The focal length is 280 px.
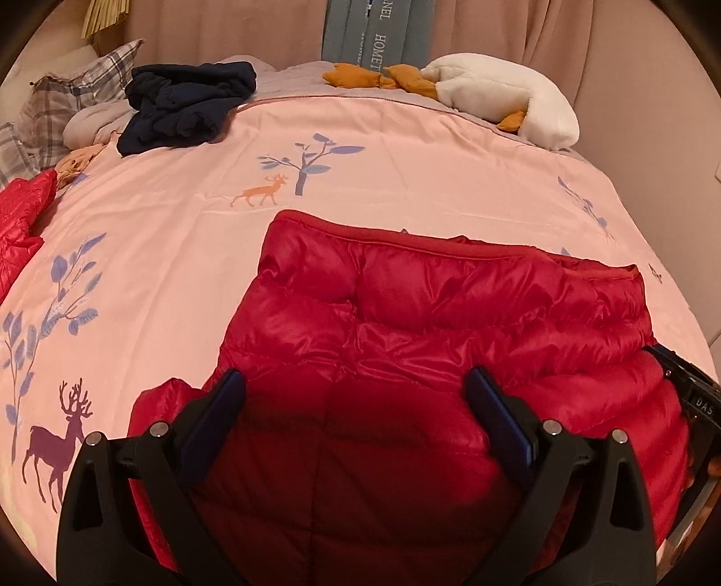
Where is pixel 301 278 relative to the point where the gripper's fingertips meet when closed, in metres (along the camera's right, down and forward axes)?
(-0.027, -0.041, 0.002)

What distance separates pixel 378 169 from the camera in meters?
0.370

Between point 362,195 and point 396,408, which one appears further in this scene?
point 362,195

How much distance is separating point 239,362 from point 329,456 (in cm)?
6.0

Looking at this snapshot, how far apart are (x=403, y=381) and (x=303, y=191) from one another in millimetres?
258

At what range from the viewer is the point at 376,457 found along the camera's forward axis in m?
0.091

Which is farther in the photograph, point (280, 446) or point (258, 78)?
point (258, 78)

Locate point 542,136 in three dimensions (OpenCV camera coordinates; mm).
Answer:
(476, -402, 512)

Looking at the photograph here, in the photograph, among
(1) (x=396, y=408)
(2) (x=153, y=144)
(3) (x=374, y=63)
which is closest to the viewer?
(1) (x=396, y=408)

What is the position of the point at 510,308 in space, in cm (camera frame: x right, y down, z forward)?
(7.6, 0.8, 12.3)

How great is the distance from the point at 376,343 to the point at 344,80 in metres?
0.817

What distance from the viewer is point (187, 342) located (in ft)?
0.535

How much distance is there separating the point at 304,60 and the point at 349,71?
46.3 centimetres

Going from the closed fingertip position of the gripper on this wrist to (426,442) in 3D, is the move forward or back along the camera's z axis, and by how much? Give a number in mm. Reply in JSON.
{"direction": "back", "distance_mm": 36}

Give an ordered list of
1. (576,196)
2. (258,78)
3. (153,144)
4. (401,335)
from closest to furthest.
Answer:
(401,335) < (153,144) < (576,196) < (258,78)

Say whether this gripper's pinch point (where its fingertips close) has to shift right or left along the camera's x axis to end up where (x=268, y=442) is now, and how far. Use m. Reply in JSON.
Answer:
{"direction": "left", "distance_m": 0.035}

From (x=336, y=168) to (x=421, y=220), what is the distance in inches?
5.86

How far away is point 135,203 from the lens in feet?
0.886

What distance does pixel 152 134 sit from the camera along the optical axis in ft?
1.185

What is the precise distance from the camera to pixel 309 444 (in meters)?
0.096

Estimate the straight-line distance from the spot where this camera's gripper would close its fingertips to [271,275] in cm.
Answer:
6.1

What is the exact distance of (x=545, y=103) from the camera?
0.467 m

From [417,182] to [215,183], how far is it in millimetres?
270

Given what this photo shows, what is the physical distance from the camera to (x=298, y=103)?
440 mm

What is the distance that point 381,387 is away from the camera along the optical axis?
0.115 metres

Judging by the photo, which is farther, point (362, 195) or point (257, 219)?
point (362, 195)

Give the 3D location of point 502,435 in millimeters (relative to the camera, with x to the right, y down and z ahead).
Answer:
(51, 51, 79)
